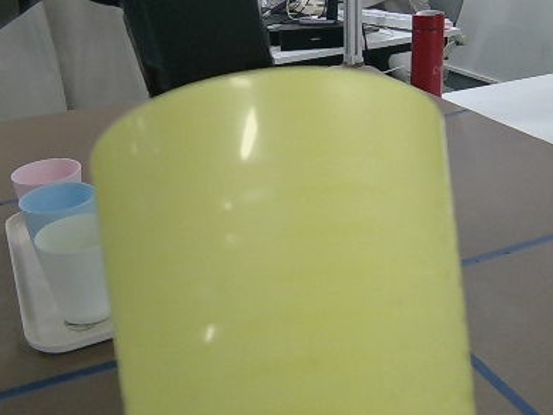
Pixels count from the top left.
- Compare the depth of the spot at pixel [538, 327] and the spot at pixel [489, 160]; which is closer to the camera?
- the spot at pixel [538, 327]
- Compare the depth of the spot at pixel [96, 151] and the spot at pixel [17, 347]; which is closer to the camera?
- the spot at pixel [96, 151]
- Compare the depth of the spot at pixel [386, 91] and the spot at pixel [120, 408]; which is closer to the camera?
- the spot at pixel [386, 91]
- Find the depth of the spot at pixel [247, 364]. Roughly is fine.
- about 0.14 m
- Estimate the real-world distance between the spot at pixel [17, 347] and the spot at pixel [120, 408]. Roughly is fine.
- about 0.14 m
